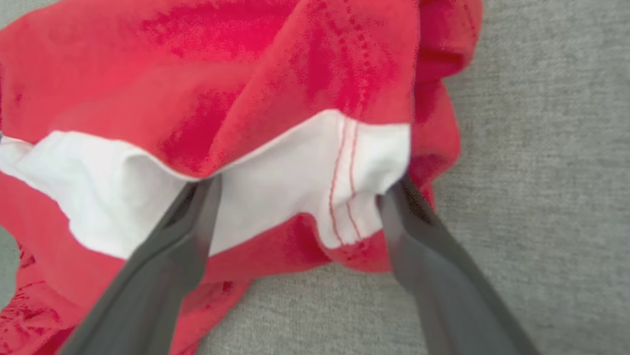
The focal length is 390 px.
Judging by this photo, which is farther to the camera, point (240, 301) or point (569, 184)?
point (240, 301)

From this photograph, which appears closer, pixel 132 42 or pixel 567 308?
pixel 567 308

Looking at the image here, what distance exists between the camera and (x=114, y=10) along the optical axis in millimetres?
136

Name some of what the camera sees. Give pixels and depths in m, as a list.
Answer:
- garment (220,35): 0.122 m

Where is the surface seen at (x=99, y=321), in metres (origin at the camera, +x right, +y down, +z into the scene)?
(-0.036, 0.024, 0.063)

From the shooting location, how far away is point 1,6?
258 millimetres

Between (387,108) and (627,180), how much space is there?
64 millimetres

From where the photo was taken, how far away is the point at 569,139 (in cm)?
10.6

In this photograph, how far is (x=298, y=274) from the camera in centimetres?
13.7

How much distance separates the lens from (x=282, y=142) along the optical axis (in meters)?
0.10

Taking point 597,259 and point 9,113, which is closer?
point 597,259

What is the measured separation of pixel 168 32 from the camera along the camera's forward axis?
130mm

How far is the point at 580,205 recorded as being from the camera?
10.4 cm

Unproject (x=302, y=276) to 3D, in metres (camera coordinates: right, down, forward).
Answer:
(-0.005, 0.034, 0.137)

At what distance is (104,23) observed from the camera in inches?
5.50

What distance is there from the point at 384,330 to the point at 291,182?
0.06 metres

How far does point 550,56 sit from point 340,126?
0.208 ft

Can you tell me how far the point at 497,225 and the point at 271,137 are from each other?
67mm
